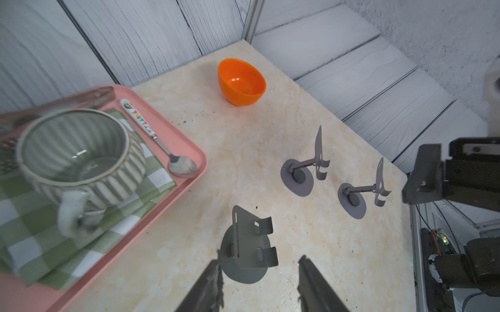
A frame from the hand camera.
> how far is the spoon off the gripper centerline, left or right? Answer in a sentence.
That's 11.5 cm to the left.
> Ignoring left-right and up-down, how far ahead of the fingers along the approach axis is the spoon? Tell me briefly.
Still 18.2 cm.
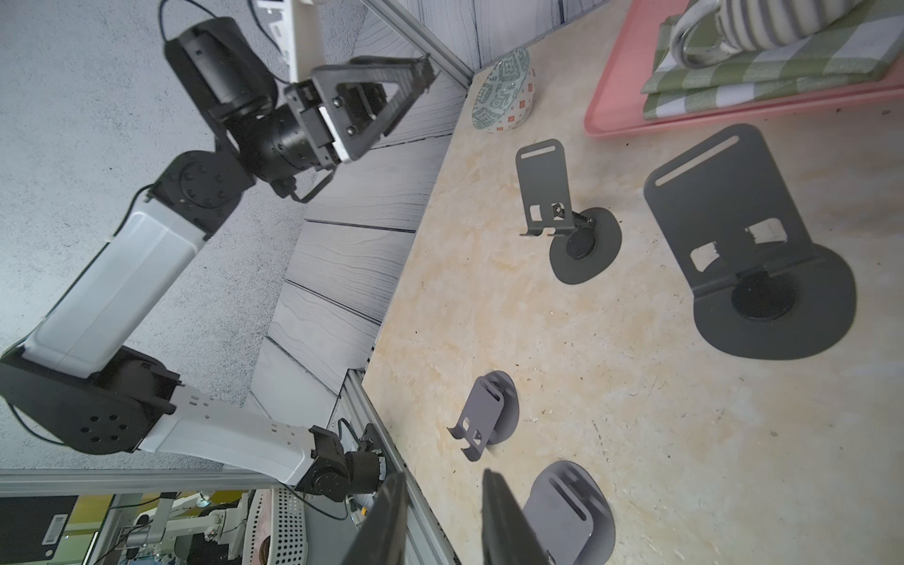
> how far is the grey stand located at column 488, row 420 off the gripper centerline, left or right? Answer in a sentence.
That's 4.8 cm to the right.
> Ignoring left-right and up-down, how far ahead of the fingers along the approach axis is the grey stand located at column 488, row 420? Tell me briefly.
Still 21.7 cm.
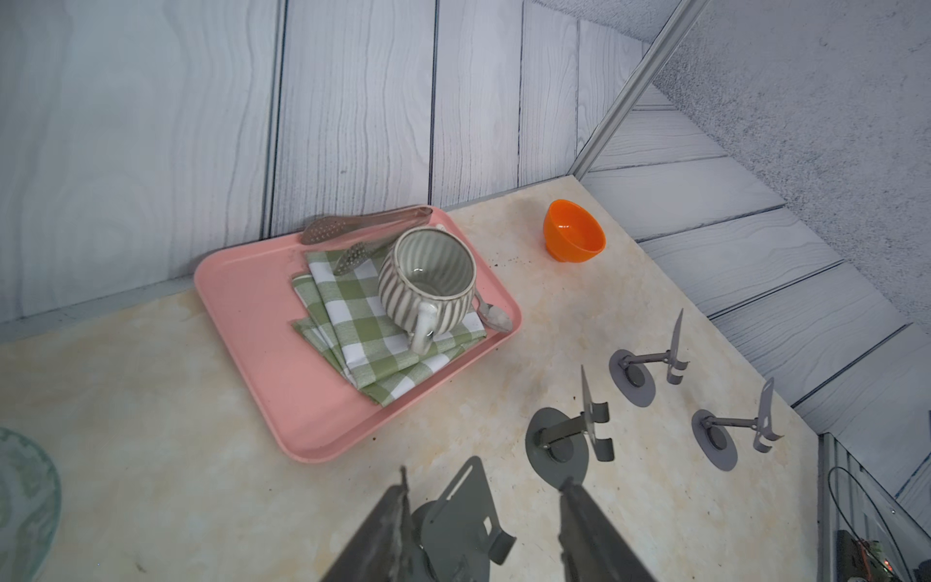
> how far is the spoon located at column 492, row 314 off the gripper centerline, left or right? Answer in a sentence.
That's 2.1 cm to the right.
> Ignoring left-right and up-down, how far ahead of the fingers along the approach axis is the spoon located at column 492, row 314? Tell me briefly.
Still 30.7 cm.
